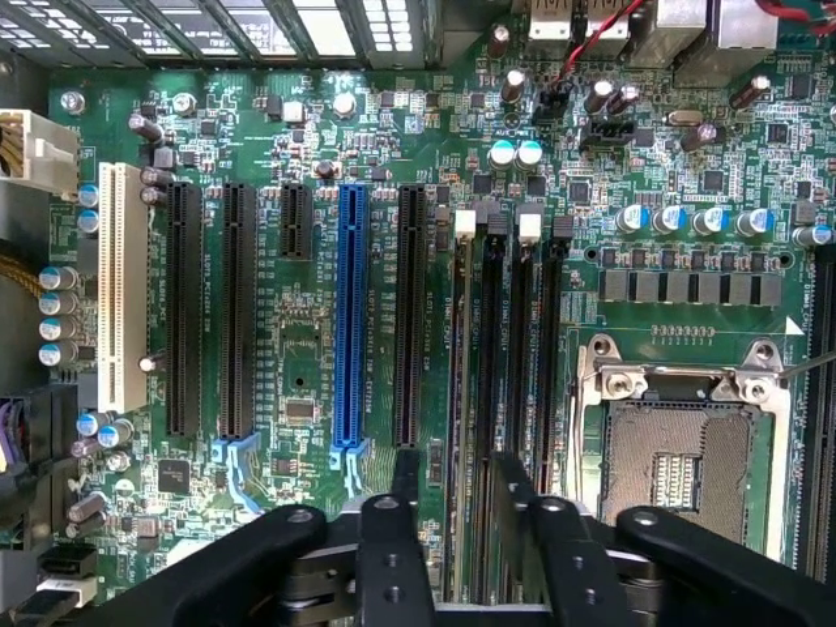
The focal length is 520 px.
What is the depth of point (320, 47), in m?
0.170
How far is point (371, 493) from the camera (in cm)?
18.7
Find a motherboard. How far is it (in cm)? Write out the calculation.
Pixel: (337, 271)
Opposite edges: (42, 307), (813, 313)
Size in pixels = √((813 − 42)² + (313 − 307)²) = 771 px
True size ≈ 27.1 cm
Distance from the camera = focal length × true size ÷ size in pixels = 520 × 27.1 ÷ 771 = 18.3 cm
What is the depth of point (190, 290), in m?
0.183
